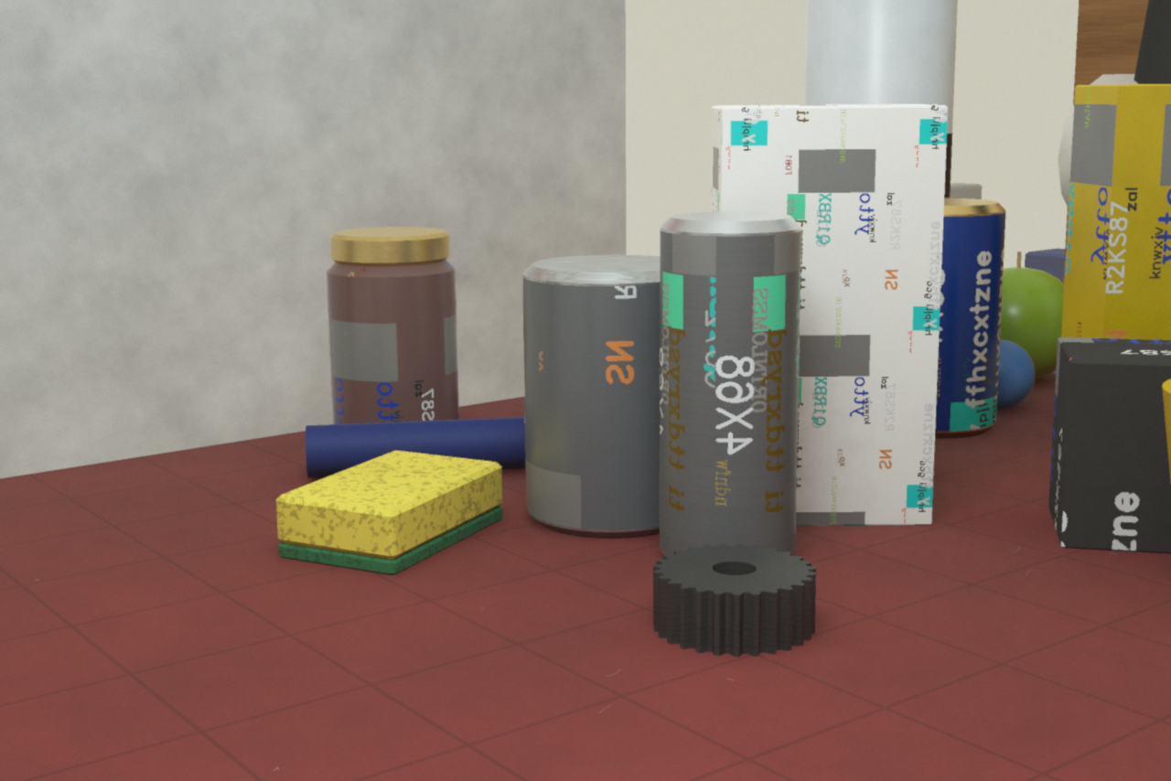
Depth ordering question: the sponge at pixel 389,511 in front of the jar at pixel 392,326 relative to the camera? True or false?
true

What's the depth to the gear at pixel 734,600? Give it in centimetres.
47.8 centimeters

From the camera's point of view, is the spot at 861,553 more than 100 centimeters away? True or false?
false

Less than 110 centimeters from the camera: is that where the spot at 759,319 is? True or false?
true

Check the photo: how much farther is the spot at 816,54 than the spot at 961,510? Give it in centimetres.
22.1 centimeters

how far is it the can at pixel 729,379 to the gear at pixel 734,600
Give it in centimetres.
9.7 centimeters

